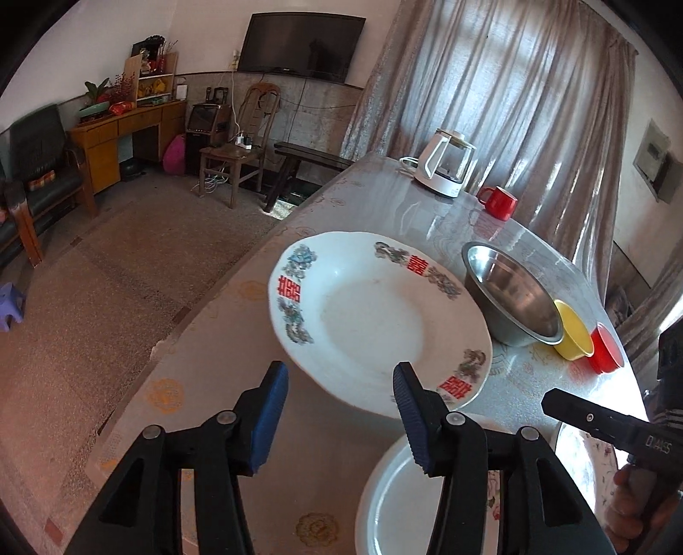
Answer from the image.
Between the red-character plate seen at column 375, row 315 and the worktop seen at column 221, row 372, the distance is fourteen centimetres.
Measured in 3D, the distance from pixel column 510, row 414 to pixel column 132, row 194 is two hundred sixty-three centimetres.
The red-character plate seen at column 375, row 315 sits twenty-three centimetres from the camera.
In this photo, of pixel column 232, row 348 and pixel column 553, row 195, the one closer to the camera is pixel column 232, row 348.
